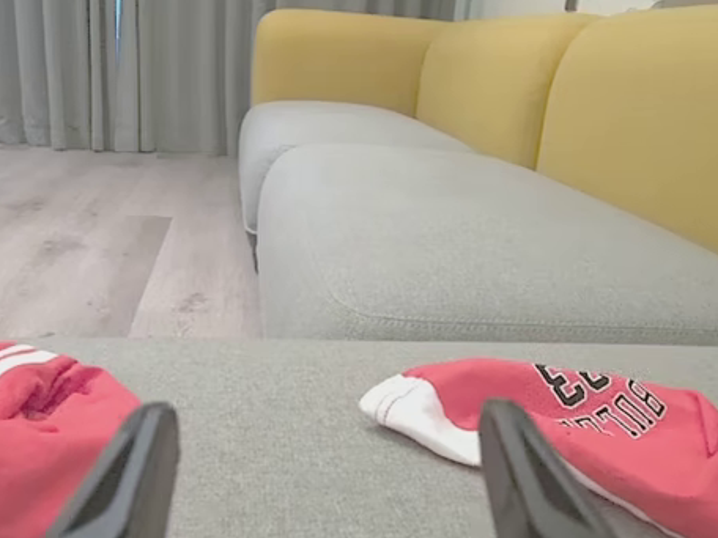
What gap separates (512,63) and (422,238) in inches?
48.52

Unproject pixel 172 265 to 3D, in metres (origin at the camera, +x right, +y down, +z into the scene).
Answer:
(-0.472, -0.009, 1.949)

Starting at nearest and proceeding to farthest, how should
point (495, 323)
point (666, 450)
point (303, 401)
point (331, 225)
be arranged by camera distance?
1. point (666, 450)
2. point (303, 401)
3. point (495, 323)
4. point (331, 225)

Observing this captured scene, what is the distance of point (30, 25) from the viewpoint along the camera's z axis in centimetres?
348.9

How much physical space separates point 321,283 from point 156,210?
1.862 metres

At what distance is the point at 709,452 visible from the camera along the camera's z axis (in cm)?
35.6

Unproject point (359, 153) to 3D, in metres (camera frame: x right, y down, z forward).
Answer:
(0.001, -0.216, 1.500)

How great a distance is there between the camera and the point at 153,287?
1765 mm

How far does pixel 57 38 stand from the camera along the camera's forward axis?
3.516 metres

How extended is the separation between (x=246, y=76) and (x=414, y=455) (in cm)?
352.9

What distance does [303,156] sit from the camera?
1.541m

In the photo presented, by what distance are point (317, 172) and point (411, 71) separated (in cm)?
167.6

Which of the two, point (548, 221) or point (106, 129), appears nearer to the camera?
point (548, 221)

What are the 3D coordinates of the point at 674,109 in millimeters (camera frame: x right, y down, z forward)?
(494, -247, 1263)

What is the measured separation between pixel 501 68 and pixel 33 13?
94.08 inches

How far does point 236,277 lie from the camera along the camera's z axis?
1.895 m

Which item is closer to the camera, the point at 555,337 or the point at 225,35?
the point at 555,337

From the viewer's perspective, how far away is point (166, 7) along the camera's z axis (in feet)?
11.718

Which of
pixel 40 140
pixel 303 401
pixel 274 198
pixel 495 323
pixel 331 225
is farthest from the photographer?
pixel 40 140

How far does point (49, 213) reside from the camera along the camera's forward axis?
2.365m

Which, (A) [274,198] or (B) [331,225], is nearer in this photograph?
(B) [331,225]

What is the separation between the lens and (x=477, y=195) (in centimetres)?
113.3

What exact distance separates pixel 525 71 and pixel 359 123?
45.3 centimetres
